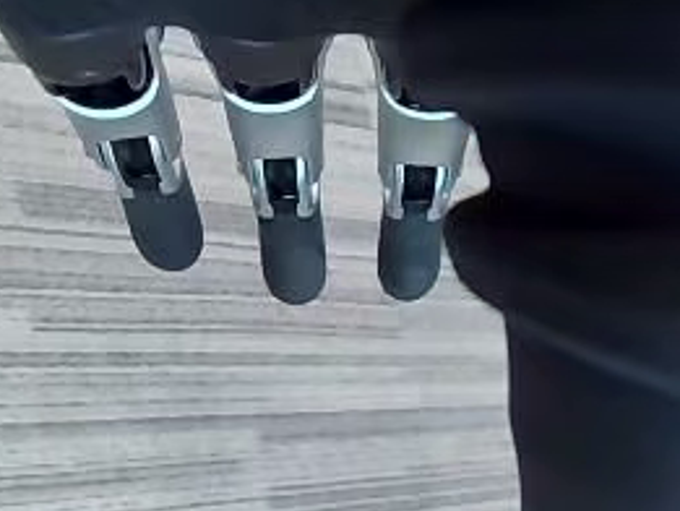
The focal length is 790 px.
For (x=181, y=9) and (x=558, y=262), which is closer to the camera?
(x=558, y=262)

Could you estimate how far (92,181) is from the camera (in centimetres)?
70.0

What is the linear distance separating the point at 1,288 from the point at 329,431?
288 millimetres

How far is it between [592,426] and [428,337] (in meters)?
0.748

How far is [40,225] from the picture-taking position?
67.2cm

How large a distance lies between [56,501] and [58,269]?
0.596ft

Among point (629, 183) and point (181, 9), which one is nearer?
point (629, 183)

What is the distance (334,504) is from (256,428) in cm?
10.0

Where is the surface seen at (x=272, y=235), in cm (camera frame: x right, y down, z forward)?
(-1.4, -0.4, 17.8)

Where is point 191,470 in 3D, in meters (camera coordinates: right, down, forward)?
(-0.124, 0.179, 0.657)

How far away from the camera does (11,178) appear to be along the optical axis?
673mm

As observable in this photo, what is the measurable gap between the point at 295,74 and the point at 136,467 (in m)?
0.567

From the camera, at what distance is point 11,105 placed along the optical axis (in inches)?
27.27

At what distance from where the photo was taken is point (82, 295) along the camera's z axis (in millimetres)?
667

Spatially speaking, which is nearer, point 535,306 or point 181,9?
point 535,306

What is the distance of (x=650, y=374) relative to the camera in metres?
0.051

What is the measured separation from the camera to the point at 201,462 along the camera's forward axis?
2.170ft

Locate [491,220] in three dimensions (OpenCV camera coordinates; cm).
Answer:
(1.2, -0.3, 6.2)

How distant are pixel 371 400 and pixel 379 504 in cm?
10.0

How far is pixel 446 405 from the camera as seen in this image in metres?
0.783

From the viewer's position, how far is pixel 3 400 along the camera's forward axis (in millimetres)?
618
